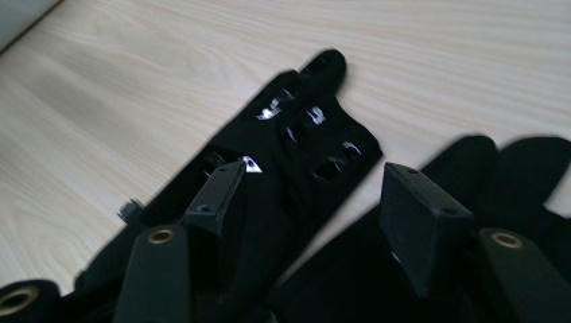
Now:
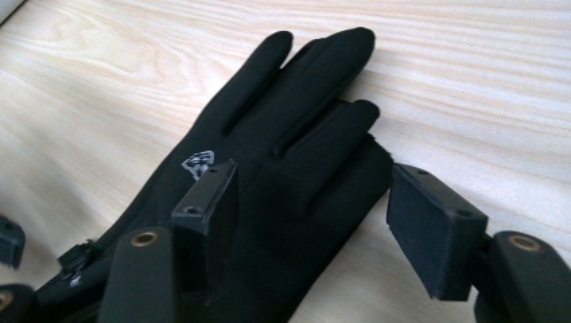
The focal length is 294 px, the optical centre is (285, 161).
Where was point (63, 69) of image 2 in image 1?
[103, 59]
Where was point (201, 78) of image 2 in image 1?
[227, 76]
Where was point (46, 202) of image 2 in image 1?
[91, 169]
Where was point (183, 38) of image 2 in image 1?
[212, 41]
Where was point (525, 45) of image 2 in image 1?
[484, 68]
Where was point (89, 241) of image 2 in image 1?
[132, 201]
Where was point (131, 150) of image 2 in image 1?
[166, 130]
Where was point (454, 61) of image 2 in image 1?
[431, 76]
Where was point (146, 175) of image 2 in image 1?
[180, 151]
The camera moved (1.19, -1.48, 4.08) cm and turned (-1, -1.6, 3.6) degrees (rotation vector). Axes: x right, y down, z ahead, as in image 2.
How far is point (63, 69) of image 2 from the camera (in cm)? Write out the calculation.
Match in image 1: (103, 59)
Lens distortion: small
With the camera's turn undone = (103, 59) rotated by (1, 1.6, -3.6) degrees = (107, 66)
Disparity in x = 107 − 63 = 44 px
Pixels from centre = 107 − 285 = -178 px
Depth = (focal length × move right − pixels from centre × move ahead) ÷ disparity = (294 × 1.19 − (-178) × 4.08) ÷ 44 = (349.86 − (-726.24)) ÷ 44 = 1076.1 ÷ 44 = 24.5 cm
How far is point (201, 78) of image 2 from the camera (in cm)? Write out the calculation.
Match in image 1: (227, 76)
Lens distortion: small
With the camera's turn undone = (227, 76) rotated by (1, 1.6, -3.6) degrees = (230, 74)
Disparity in x = 230 − 201 = 29 px
Pixels from centre = 230 − 285 = -55 px
Depth = (focal length × move right − pixels from centre × move ahead) ÷ disparity = (294 × 1.19 − (-55) × 4.08) ÷ 29 = (349.86 − (-224.4)) ÷ 29 = 574.26 ÷ 29 = 19.8 cm
